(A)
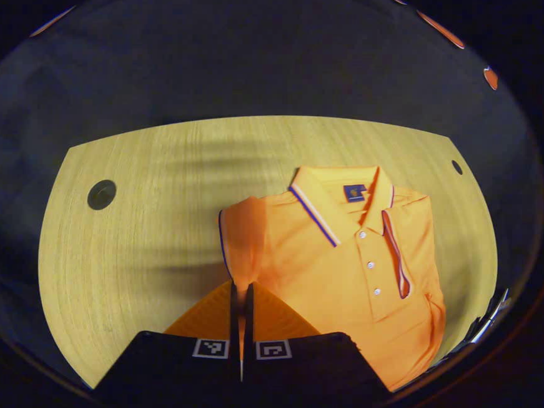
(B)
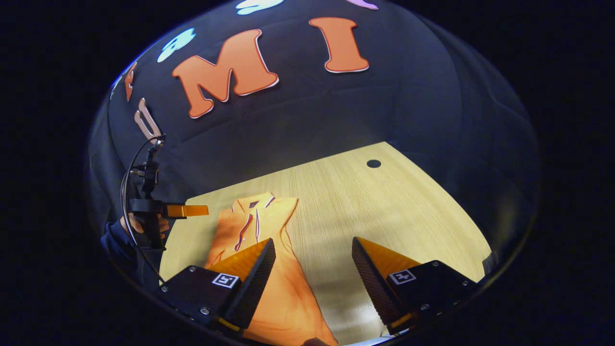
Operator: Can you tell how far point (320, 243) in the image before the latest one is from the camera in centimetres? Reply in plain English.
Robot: Point (320, 243) in the image before the latest one has a depth from the camera of 25 cm.
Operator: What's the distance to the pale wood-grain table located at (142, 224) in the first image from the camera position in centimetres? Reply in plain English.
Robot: Along the camera's viewing axis, the pale wood-grain table located at (142, 224) in the first image is 22 cm out.
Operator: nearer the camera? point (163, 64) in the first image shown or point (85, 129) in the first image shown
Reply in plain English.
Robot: When point (163, 64) in the first image shown and point (85, 129) in the first image shown are compared by distance to the camera, the closer is point (163, 64) in the first image shown.
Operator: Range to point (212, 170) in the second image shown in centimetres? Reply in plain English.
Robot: The z-distance from the camera to point (212, 170) in the second image shown is 60 cm.
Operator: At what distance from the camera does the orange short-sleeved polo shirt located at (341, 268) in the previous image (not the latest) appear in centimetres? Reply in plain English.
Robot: The orange short-sleeved polo shirt located at (341, 268) in the previous image (not the latest) is at a depth of 24 cm.
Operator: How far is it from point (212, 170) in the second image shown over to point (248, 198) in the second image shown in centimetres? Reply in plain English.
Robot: Measured in 3D, the distance from point (212, 170) in the second image shown to point (248, 198) in the second image shown is 25 cm.
